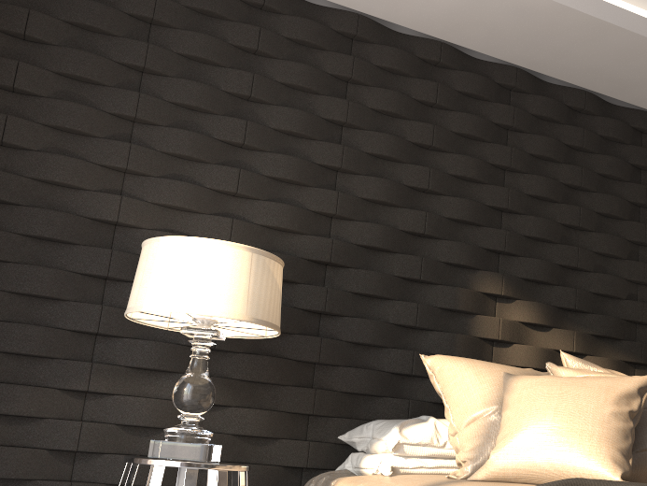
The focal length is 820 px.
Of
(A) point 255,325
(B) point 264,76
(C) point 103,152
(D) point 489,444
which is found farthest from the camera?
(B) point 264,76

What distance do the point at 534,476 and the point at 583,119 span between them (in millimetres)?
2163

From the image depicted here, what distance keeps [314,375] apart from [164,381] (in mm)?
560

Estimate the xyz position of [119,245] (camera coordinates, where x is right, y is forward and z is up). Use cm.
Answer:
(-72, 309, -1)

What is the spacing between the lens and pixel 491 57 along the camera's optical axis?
12.7 ft

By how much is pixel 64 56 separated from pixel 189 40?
45cm

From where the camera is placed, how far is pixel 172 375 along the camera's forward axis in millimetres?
3046

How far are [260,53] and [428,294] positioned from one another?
1.19 m

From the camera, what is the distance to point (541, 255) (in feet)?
12.1

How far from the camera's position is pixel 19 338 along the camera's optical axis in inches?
114

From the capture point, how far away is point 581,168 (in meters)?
3.81

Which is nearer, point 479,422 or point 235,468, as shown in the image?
point 235,468

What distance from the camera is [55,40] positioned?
314cm

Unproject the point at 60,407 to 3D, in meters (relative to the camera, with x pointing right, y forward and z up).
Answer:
(-0.87, 2.91, -0.56)

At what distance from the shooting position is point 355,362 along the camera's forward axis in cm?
329

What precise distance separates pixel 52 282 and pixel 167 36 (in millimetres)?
1033

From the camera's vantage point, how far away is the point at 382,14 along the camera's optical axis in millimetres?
3559

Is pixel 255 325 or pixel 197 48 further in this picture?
pixel 197 48

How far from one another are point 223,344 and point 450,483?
3.53ft

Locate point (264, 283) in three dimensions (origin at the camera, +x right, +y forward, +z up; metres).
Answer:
(-0.17, 2.51, -0.12)

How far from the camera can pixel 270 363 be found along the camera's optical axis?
314 centimetres

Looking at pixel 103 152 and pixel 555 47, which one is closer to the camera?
pixel 103 152

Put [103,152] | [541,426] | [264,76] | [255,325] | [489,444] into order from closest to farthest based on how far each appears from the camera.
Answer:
1. [541,426]
2. [489,444]
3. [255,325]
4. [103,152]
5. [264,76]
